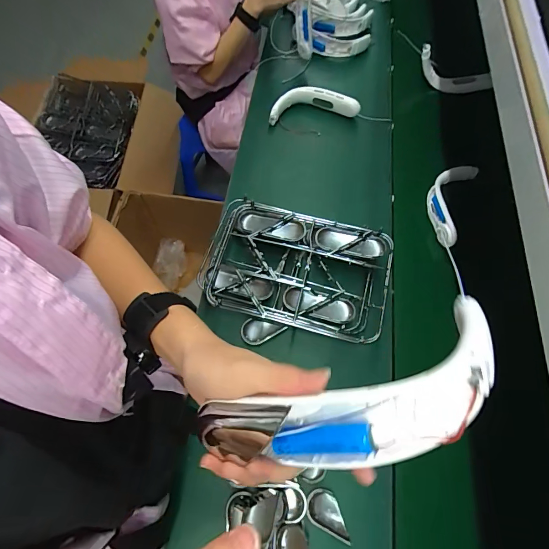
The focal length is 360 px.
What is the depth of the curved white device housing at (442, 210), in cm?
82.5
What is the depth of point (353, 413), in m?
0.21
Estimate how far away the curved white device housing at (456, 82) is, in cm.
96.9
